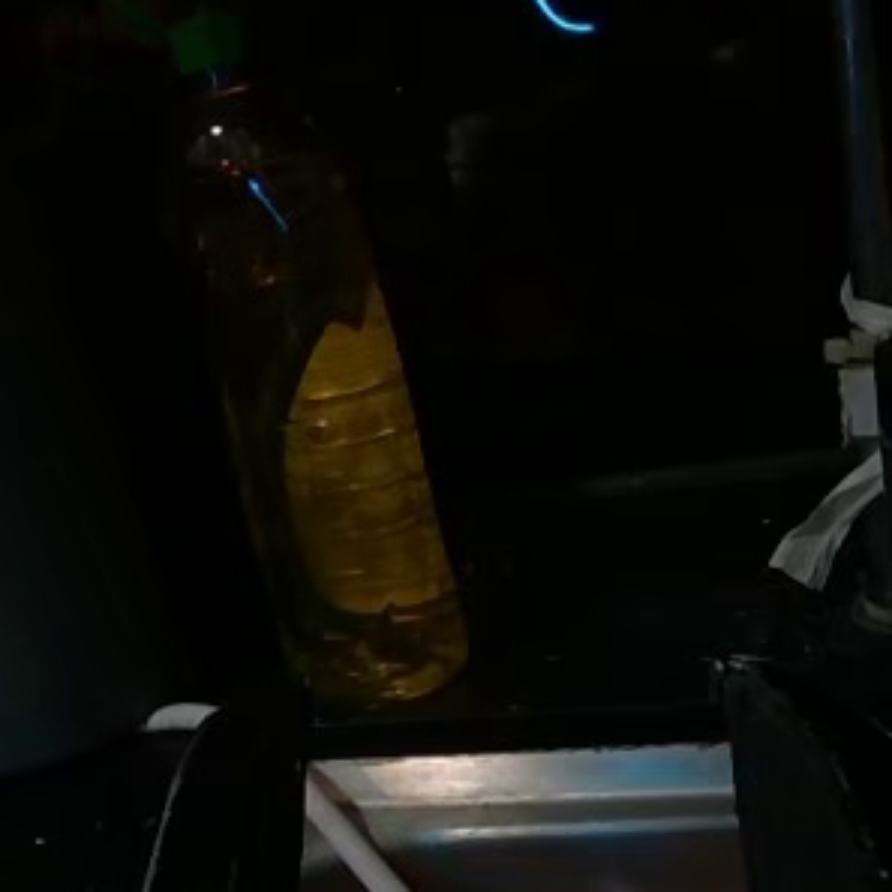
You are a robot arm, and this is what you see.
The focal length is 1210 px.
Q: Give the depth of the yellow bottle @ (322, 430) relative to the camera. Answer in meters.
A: Approximately 0.455 meters.
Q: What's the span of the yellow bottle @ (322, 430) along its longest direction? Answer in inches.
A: Approximately 10.0 inches.
